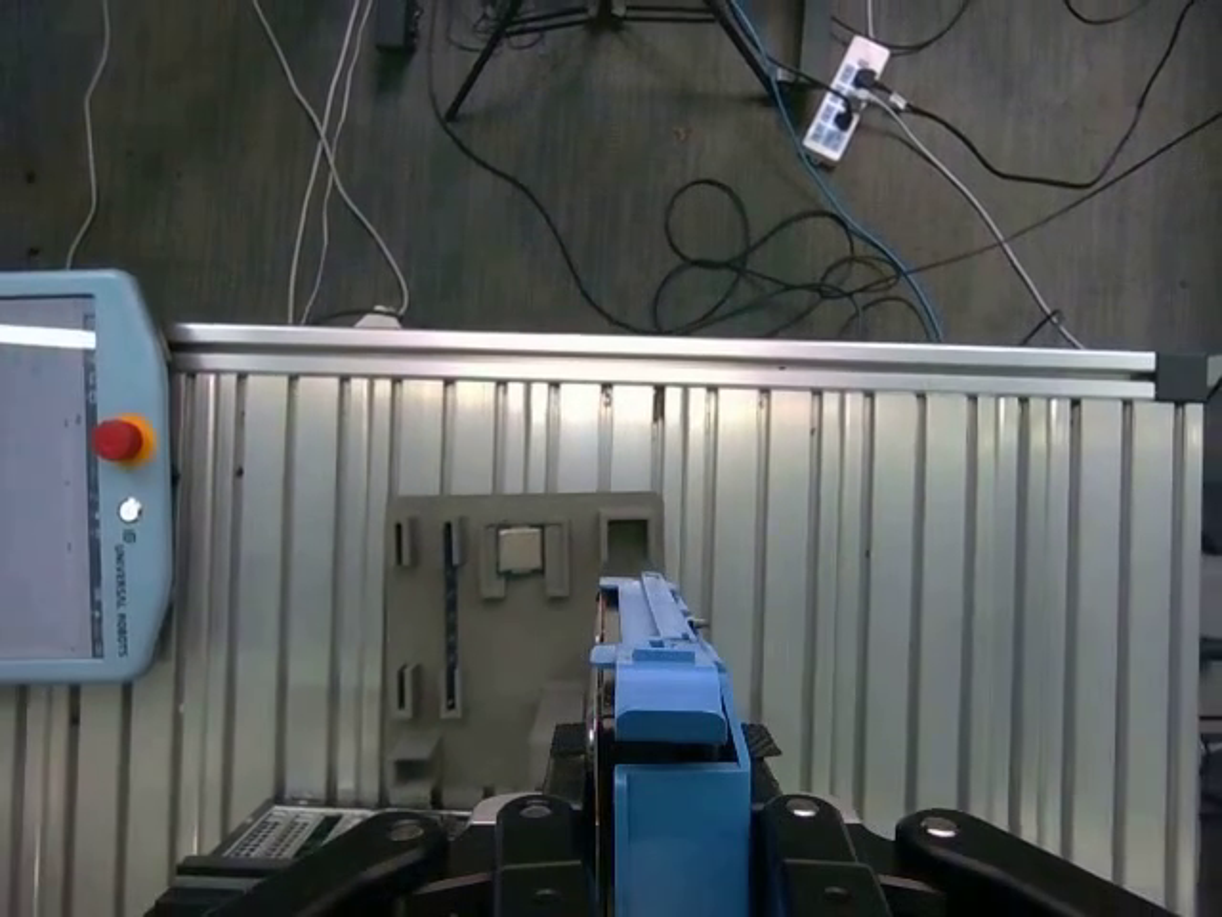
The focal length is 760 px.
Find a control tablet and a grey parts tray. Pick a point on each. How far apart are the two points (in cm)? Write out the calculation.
Control tablet: at (48, 480), depth ≈ 54.2 cm
Grey parts tray: at (520, 640), depth ≈ 56.4 cm
Gap in the image plane ≈ 36.0 cm
Depth gap = 56.4 − 54.2 = 2.2 cm
Straight-line distance = √(gap in the image plane² + depth gap²) = √(36.0² + 2.2²) = 36.1 cm
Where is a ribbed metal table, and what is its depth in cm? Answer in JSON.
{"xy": [955, 575], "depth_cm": 57.5}
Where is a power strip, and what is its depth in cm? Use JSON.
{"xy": [835, 102], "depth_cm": 140.7}
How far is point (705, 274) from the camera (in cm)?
142.5
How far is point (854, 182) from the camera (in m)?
1.428
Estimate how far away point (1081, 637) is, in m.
0.574
